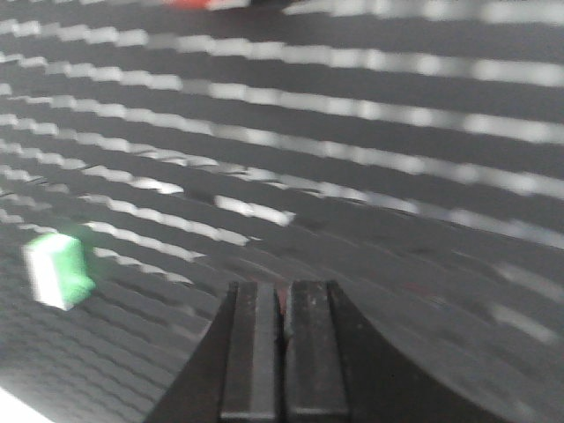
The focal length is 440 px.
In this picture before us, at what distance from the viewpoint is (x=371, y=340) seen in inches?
3.31

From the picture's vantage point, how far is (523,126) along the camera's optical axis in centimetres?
13.7

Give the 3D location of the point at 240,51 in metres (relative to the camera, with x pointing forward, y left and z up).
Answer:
(0.169, 0.016, 0.056)

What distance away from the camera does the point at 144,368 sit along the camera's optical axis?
0.855 ft

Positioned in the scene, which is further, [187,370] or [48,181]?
[48,181]

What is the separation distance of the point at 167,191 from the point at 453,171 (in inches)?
5.00

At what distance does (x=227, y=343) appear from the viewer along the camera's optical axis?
86 millimetres

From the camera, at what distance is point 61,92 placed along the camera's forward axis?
0.716ft

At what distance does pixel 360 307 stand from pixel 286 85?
0.313ft

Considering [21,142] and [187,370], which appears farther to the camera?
[21,142]

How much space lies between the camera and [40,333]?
308 mm

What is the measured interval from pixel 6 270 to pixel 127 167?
15.7 cm

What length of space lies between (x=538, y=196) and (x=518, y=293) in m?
0.036

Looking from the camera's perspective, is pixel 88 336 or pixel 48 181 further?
pixel 88 336

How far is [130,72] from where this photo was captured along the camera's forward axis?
0.194m

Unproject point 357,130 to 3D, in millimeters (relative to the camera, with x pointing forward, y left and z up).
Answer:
(160, -28, 24)

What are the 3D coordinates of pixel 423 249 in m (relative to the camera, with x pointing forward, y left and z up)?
(0.163, -0.053, -0.020)

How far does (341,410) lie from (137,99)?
16.9 cm

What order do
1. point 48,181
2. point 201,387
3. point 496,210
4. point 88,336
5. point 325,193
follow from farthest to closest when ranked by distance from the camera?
1. point 88,336
2. point 48,181
3. point 325,193
4. point 496,210
5. point 201,387

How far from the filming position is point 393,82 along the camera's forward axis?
14.9 centimetres

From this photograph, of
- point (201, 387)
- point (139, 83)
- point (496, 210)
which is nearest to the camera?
point (201, 387)

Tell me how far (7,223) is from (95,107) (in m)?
0.125

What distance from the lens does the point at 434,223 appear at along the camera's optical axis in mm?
158
